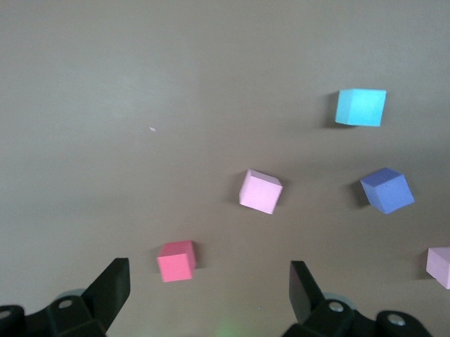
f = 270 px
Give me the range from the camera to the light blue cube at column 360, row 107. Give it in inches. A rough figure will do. 19 in
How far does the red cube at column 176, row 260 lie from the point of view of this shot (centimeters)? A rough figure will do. 56 cm
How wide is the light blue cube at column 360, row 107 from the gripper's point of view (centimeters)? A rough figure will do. 8 cm
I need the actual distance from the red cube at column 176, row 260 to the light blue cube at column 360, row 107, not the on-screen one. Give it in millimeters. 454 mm
